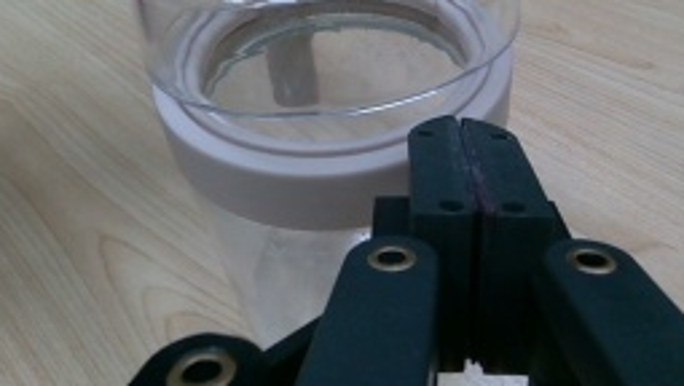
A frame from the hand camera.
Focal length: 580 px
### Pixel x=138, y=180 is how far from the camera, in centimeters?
About 23.8 centimeters.

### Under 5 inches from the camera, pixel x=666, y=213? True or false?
false

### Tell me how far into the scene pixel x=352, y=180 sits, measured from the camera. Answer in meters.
Approximately 0.093 meters.

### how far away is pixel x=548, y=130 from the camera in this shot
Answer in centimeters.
It's 23.5 centimeters away.

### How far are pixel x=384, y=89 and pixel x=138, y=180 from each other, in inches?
Just about 5.3 inches.

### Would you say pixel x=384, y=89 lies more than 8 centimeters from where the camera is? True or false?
true

